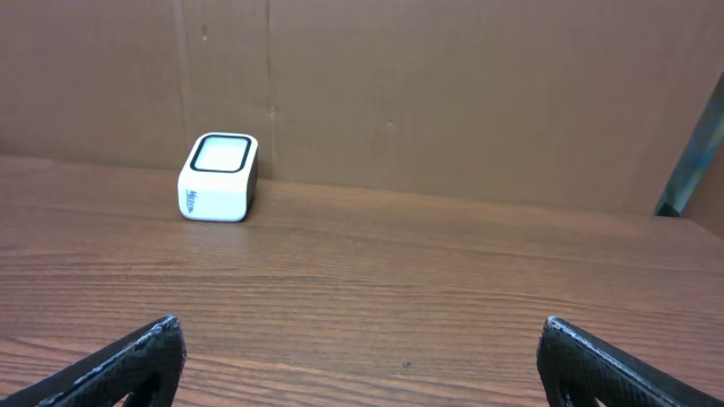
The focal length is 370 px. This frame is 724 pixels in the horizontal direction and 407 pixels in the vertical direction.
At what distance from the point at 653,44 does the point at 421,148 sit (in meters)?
0.362

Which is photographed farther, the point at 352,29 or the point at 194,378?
the point at 352,29

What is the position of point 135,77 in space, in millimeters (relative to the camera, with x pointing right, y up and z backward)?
(-362, 202, -589)

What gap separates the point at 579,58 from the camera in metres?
0.542

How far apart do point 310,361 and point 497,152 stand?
0.460m

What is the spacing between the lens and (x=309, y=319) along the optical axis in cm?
34.9

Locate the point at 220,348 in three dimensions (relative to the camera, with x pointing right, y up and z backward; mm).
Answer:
(-118, -124, -309)

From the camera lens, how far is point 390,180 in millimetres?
641

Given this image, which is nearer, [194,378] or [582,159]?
[194,378]

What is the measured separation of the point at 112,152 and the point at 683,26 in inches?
36.31

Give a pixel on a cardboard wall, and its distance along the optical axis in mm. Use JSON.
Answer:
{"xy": [453, 91], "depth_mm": 572}

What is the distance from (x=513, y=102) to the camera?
1.883ft

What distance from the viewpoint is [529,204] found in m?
0.643

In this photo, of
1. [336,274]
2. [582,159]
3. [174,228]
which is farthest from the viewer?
[582,159]

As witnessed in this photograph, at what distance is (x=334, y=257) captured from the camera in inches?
17.64

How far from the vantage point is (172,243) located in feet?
1.459

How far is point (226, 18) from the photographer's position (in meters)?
0.545

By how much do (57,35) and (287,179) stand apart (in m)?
0.418
